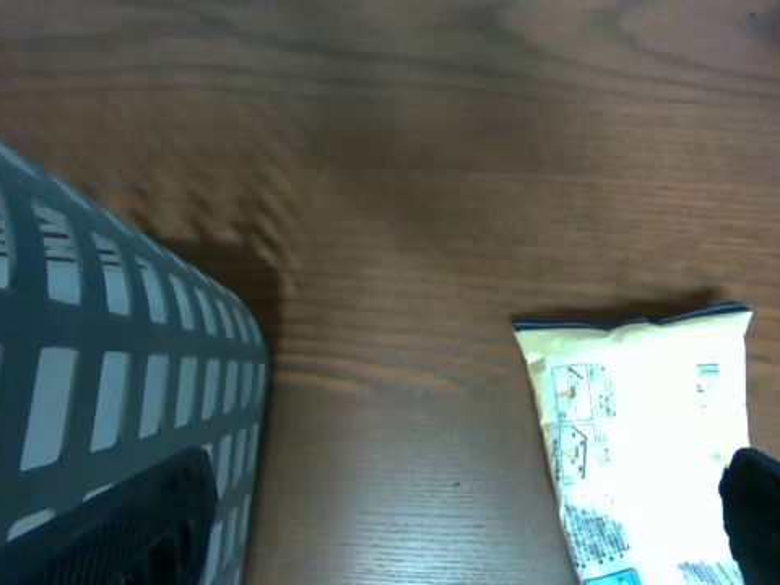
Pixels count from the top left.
For alignment with the packet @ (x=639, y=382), would you move the gripper left or right? right
How far should I advance the hand so its fingertips are level with the packet in metres? Just the number. 0.166
